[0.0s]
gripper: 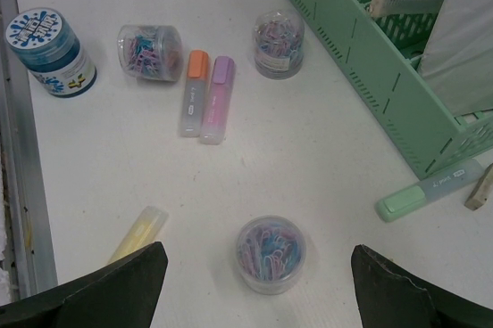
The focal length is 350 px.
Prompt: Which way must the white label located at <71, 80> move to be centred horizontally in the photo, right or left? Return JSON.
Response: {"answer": "right"}

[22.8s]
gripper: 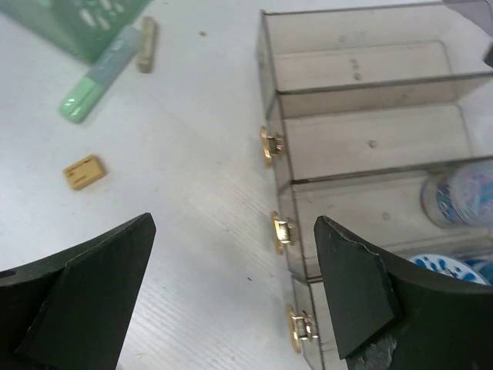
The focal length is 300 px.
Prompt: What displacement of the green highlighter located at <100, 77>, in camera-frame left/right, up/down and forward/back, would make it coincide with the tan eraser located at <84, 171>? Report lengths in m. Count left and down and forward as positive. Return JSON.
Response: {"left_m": 0.008, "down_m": 0.096, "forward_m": -0.014}

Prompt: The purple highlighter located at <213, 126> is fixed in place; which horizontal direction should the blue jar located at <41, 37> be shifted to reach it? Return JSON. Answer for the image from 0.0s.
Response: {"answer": "right"}

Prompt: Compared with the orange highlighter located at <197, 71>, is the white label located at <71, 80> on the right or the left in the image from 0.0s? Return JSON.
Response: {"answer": "left"}

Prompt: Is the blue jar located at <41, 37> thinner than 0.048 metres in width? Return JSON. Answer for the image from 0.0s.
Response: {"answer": false}

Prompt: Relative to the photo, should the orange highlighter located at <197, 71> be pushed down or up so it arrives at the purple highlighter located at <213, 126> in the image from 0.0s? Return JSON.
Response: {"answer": "down"}

